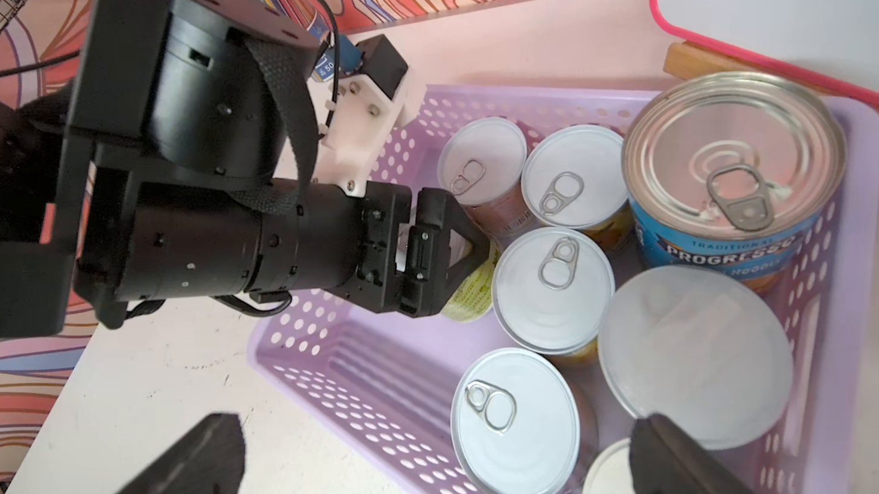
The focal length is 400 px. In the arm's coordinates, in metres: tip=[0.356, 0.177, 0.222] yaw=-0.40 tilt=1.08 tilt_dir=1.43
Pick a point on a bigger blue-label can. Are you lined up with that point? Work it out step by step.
Bigger blue-label can: at (733, 174)
Going straight down, the gripper lands at: (566, 463)
Offset right in the picture ~ 0.103 m
Offset up in the picture ~ 0.106 m
Picture right, in the arm's axes = (cos(yaw), sin(yaw)) = (cos(-0.40), sin(-0.40)) = (0.921, -0.389)
Picture up, in the arm's axes = (-sin(yaw), cos(yaw)) = (0.389, 0.921)
Move = offset right * picture right + offset up * picture up = 0.103 * (0.921, -0.389) + 0.106 * (0.389, 0.921) = (0.136, 0.058) m
Goal = tip + move = (0.356, 0.177) + (0.136, 0.058) = (0.492, 0.235) m
Length of the move = sqrt(0.136**2 + 0.058**2) = 0.148 m
Lined up (within 0.02 m)? 0.148 >= 0.02, so no
